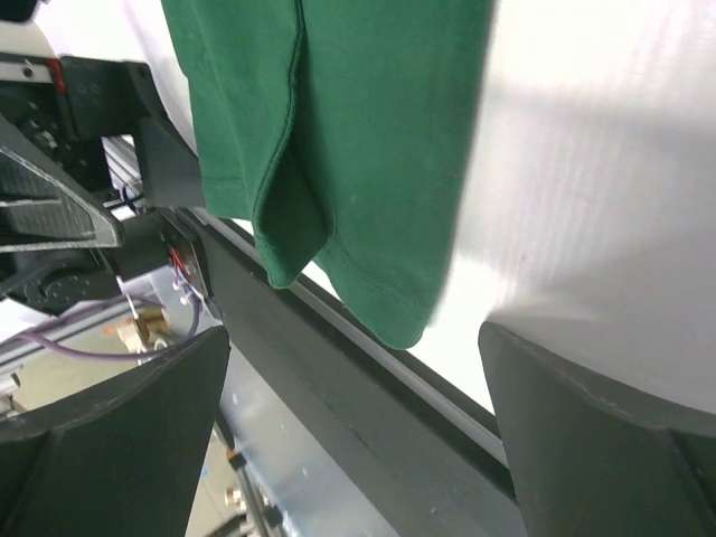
Given the spot at pixel (x=159, y=129) and the spot at pixel (x=414, y=131), return the one closer to the camera. Format: JSON
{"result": "spot at pixel (x=414, y=131)"}
Need depth of the spot at pixel (x=269, y=116) from the camera. Use metres. Format: JSON
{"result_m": 0.17}
At what distance from the camera does the spot at pixel (x=589, y=320) appear? Use metres. Format: JSON
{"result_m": 0.11}
Need depth of the spot at pixel (x=519, y=460) from the camera. Use metres. Format: JSON
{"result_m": 0.12}
Of the two, the spot at pixel (x=293, y=261) and the spot at pixel (x=59, y=275), which one is farther back? Format: JSON
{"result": "spot at pixel (x=59, y=275)"}
How far apart, point to point, are the spot at pixel (x=589, y=320) and the spot at pixel (x=293, y=261)? Use metres. Format: JSON
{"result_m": 0.11}
